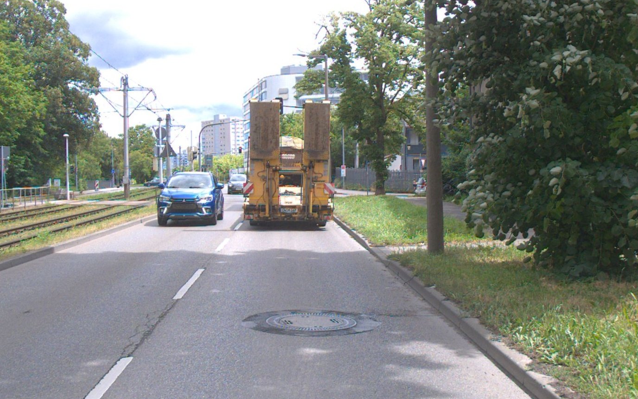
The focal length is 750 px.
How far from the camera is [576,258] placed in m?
9.41

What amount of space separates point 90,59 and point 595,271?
2556 inches

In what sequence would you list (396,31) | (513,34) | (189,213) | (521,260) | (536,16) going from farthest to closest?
1. (396,31)
2. (189,213)
3. (521,260)
4. (513,34)
5. (536,16)

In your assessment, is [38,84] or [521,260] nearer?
[521,260]

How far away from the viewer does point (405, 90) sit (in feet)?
146

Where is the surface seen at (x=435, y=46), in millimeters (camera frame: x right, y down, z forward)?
(1666, -2084, 10703)

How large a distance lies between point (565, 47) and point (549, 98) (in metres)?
0.91

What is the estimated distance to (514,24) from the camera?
31.5ft

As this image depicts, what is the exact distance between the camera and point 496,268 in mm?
9732

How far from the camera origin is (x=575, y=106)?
9556 millimetres

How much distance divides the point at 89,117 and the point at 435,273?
61615 millimetres

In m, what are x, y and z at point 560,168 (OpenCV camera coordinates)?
(2.78, -0.34, 8.69)

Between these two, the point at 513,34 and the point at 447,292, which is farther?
the point at 513,34

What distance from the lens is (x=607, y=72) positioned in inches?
338

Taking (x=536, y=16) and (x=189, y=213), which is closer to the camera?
(x=536, y=16)

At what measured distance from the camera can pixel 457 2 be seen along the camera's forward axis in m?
9.74

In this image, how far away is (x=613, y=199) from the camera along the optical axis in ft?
30.0

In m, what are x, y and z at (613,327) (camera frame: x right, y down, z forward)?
(2.41, 1.00, 6.23)

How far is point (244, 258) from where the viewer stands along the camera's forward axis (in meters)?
13.9

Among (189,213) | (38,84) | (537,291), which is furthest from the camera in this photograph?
(38,84)

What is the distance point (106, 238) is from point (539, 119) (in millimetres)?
12456

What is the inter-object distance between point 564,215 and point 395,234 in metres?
7.20

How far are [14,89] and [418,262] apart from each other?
47.2 metres
